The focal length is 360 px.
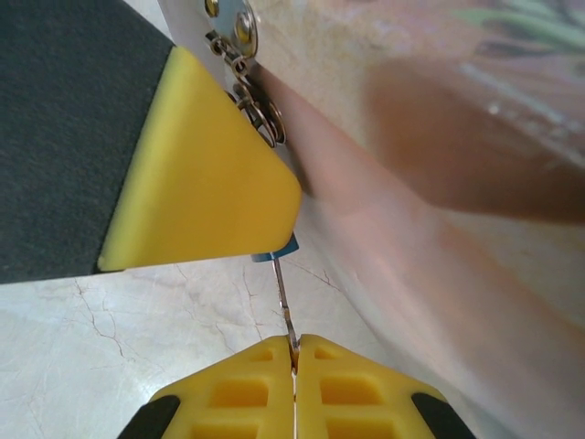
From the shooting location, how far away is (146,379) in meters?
0.177

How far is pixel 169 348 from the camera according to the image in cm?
18.0

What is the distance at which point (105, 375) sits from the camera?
18.5 cm

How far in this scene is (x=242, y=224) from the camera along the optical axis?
0.067m

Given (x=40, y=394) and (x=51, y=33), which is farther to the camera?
(x=40, y=394)

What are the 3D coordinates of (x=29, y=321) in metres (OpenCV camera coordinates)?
(-0.156, 0.061, 0.214)

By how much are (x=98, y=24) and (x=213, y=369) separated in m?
0.064

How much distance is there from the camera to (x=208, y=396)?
0.218ft

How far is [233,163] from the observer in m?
0.063

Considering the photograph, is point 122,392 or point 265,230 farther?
point 122,392

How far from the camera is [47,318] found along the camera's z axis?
0.211 metres

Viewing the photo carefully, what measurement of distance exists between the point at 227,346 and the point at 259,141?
0.131 m

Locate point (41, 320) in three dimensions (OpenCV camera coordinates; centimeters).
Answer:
(-14.7, 5.9, 21.2)

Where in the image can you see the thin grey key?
[283,302]

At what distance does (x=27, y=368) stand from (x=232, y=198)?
0.212 metres

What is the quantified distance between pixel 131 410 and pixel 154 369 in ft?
0.068

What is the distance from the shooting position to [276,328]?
0.552 feet

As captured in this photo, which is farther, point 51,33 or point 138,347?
point 138,347
